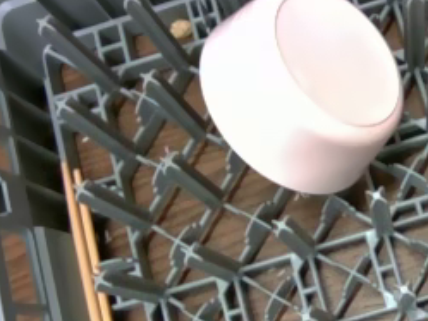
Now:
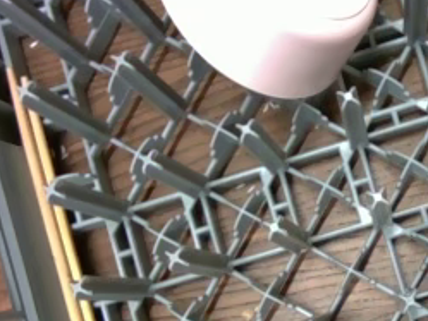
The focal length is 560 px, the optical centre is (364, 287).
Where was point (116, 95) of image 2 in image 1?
[159, 187]
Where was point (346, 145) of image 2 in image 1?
[372, 233]
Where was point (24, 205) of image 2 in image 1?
[71, 289]
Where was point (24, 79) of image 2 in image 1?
[77, 172]
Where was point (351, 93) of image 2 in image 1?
[378, 193]
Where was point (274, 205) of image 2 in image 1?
[303, 288]
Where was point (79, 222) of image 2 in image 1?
[119, 303]
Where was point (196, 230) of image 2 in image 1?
[229, 312]
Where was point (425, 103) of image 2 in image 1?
out of view
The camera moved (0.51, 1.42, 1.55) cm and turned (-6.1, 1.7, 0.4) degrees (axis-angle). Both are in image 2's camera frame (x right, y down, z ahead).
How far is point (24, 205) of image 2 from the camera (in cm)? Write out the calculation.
Match in image 1: (71, 289)
Lens distortion: small
Corrected for the turn = (71, 289) rotated by (6.1, -1.7, -0.4) degrees = (48, 231)
Disparity in y = 231 - 205 = 26 px
Pixels from centre = 231 - 287 = -56 px
Depth = (focal length × move down - pixels from centre × move ahead) / disparity = (560 × 1.42 - (-56) × 1.55) / 26 = (795.2 - (-86.8)) / 26 = 882 / 26 = 33.9 cm
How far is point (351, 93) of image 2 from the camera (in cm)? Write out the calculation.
Match in image 1: (378, 193)
Lens distortion: small
Corrected for the turn = (378, 193) rotated by (6.1, -1.7, -0.4) degrees = (361, 130)
Disparity in y = 130 - 93 = 37 px
Pixels from centre = 130 - 287 = -157 px
Depth = (focal length × move down - pixels from centre × move ahead) / disparity = (560 × 1.42 - (-157) × 1.55) / 37 = (795.2 - (-243.35)) / 37 = 1038.55 / 37 = 28.1 cm
